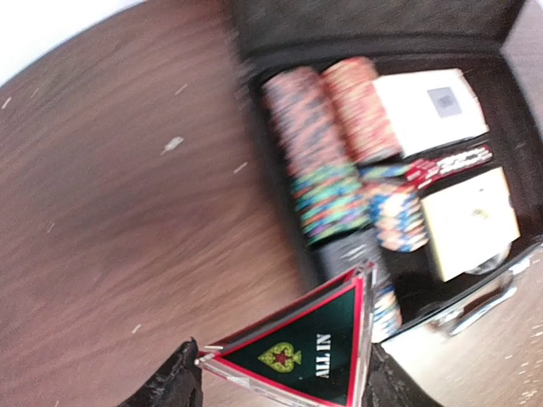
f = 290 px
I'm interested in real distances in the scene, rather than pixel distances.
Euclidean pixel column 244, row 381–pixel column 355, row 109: 16.4 centimetres.
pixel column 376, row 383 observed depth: 6.9 centimetres.
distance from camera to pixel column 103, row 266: 18.6 centimetres.
